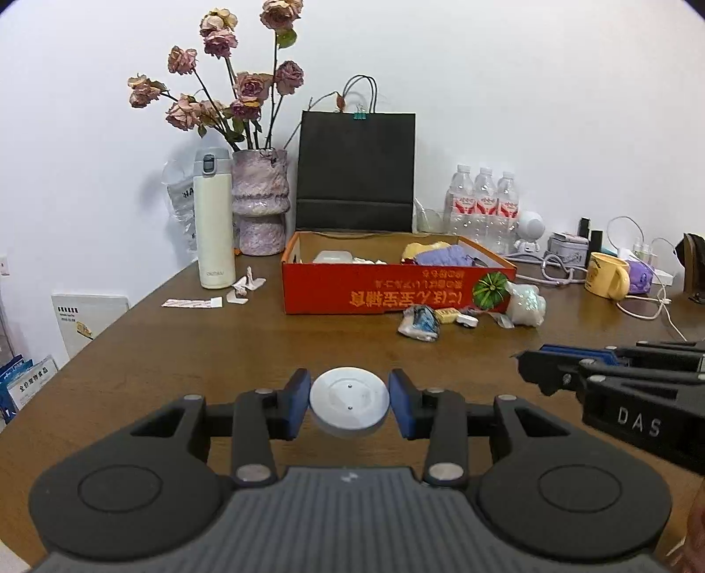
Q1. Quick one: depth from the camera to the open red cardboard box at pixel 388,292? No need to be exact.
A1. Its depth is about 43 cm.

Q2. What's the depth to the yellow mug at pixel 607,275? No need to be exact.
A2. Somewhere near 52 cm.

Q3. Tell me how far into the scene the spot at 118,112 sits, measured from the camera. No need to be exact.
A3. 67 cm from the camera.

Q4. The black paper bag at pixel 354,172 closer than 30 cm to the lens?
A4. No.

